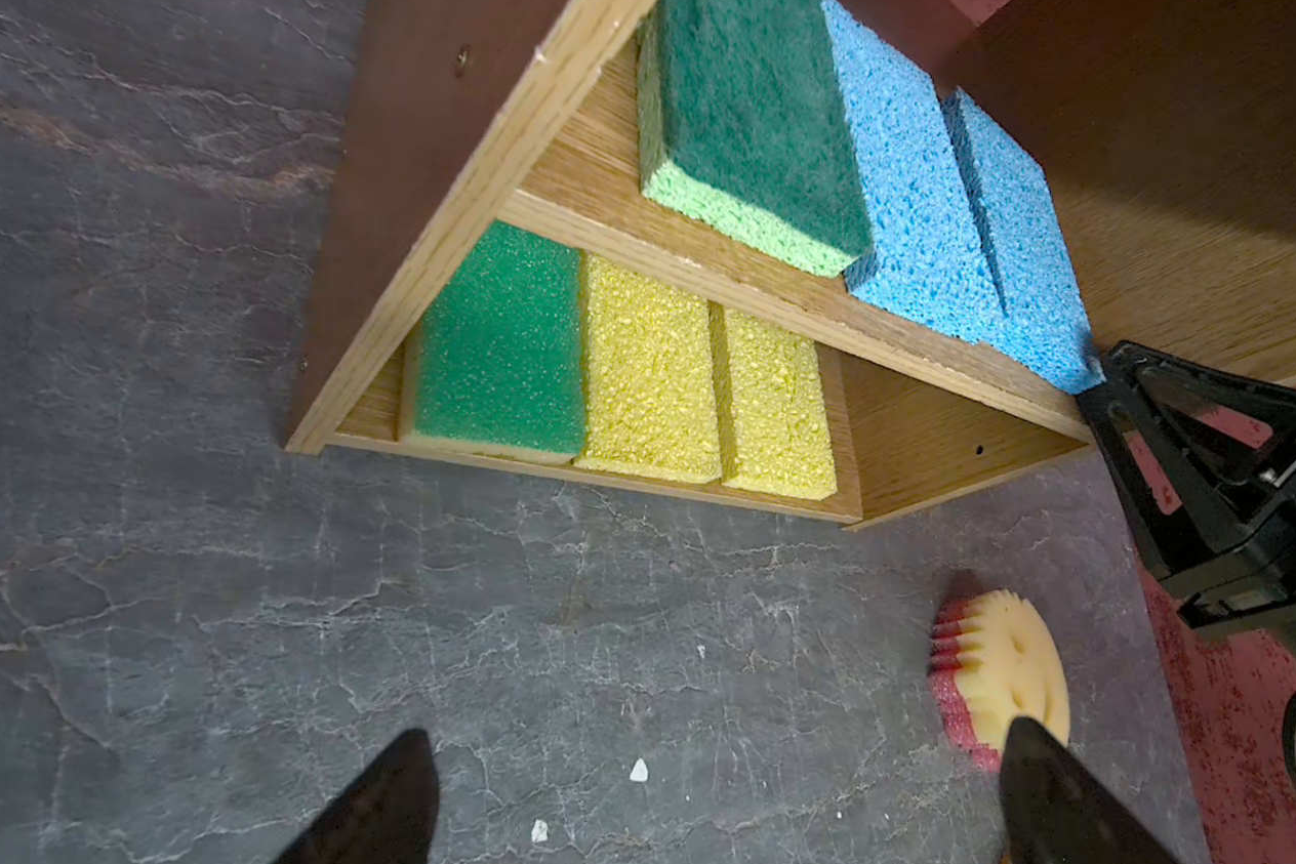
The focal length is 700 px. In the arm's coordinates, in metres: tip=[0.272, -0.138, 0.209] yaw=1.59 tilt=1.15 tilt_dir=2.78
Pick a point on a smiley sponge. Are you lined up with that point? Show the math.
Smiley sponge: at (1011, 670)
Going straight down, the gripper lands at: (318, 799)
Error right in the image: about 0.377 m
Error up in the image: about 0.065 m
Image right, in the arm's axes = (cos(yaw), sin(yaw)) = (cos(1.59), sin(1.59)) = (-0.019, 1.000)
Image up, in the arm's axes = (-sin(yaw), cos(yaw)) = (-1.000, -0.019)
Move = error right * image right + error up * image up = 0.377 * (-0.019, 1.000) + 0.065 * (-1.000, -0.019) = (-0.072, 0.376) m
New position = tip + move = (0.272, -0.138) + (-0.072, 0.376) = (0.200, 0.238) m
Length of the move = sqrt((-0.072)^2 + 0.376^2) = 0.383 m
Lined up (within 0.02 m)? 0.383 >= 0.02, so no
